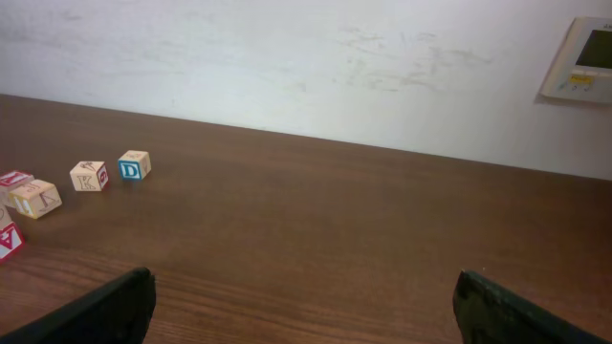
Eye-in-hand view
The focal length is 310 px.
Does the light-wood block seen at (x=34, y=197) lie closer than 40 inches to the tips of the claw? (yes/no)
Yes.
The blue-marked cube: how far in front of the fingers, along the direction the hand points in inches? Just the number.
12.5
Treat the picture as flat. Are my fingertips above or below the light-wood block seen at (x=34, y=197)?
Below.
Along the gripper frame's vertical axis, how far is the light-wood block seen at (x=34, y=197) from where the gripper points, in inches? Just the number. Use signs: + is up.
-3.8
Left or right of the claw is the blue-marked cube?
left
